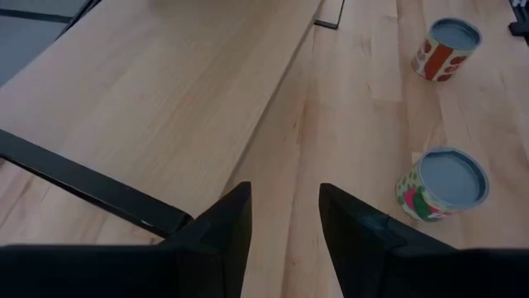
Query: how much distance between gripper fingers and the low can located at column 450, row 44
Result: The low can located at column 450, row 44 is 37.1 cm away.
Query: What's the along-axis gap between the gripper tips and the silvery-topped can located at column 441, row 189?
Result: Looks like 13.4 cm.
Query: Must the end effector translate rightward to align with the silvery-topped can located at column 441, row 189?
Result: yes
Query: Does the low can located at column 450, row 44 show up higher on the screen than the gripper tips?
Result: Yes.
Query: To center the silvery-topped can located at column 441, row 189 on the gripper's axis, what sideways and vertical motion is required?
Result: The gripper should go 16.0 cm to the right and 6.6 cm down.
